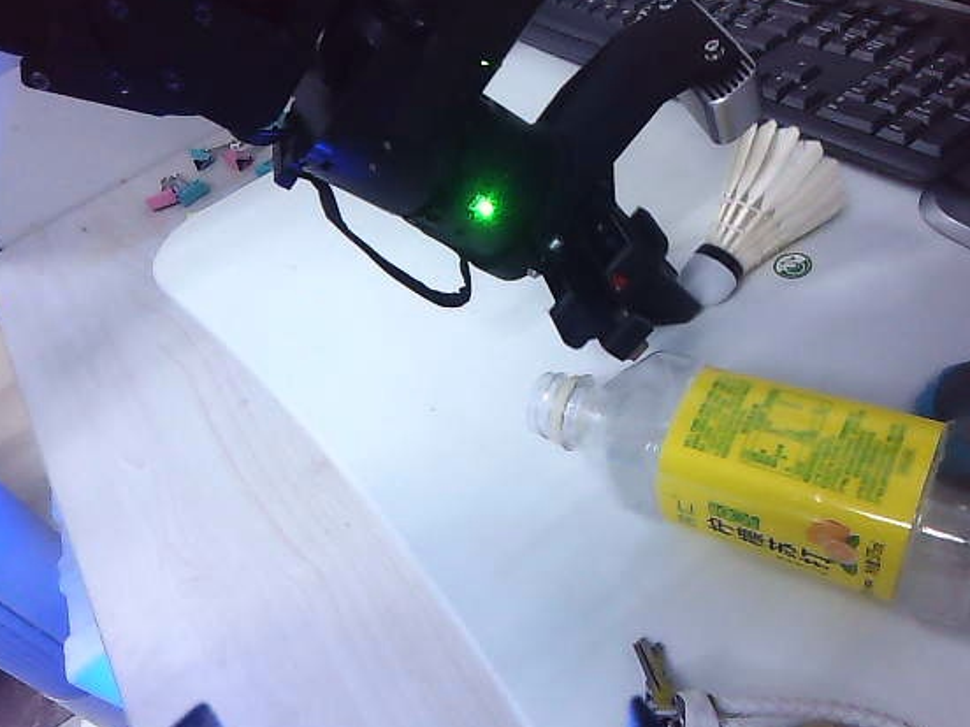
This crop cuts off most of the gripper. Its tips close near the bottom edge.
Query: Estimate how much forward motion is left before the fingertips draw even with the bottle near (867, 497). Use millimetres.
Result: Approximately 141 mm.
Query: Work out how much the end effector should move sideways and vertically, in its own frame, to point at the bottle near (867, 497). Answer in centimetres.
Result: You'd move 12.2 cm right and 7.8 cm down.
